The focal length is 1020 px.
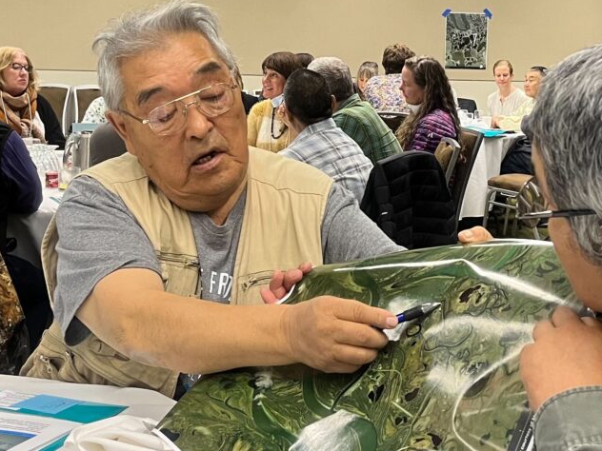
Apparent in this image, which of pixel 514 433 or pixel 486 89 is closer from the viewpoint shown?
pixel 514 433

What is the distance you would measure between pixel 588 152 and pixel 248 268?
101 cm

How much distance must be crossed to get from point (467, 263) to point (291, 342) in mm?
248

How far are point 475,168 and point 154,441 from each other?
18.0ft

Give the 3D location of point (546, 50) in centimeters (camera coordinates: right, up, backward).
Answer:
(264, 188, -1068)

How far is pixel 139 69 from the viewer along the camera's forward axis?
5.73ft

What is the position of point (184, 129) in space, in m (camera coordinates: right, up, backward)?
(-0.20, 0.16, -1.74)

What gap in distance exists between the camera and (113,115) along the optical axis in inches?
70.7

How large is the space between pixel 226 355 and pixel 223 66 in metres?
0.62

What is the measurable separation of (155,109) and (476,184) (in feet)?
16.9

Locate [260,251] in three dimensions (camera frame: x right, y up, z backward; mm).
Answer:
(-70, -46, -1844)

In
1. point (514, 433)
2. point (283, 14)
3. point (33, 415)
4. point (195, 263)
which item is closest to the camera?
point (514, 433)

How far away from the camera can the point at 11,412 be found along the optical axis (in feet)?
5.14

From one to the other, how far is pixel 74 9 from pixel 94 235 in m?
9.17

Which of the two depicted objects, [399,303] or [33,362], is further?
[33,362]

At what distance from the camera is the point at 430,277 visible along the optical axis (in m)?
1.24

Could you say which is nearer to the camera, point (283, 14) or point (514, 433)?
point (514, 433)

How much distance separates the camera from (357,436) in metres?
1.16

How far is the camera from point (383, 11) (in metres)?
10.5

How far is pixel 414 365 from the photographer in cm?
117

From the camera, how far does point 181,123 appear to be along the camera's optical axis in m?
1.74

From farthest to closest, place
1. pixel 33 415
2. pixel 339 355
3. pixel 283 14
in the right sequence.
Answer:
pixel 283 14 > pixel 33 415 > pixel 339 355

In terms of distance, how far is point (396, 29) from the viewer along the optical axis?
1056 cm
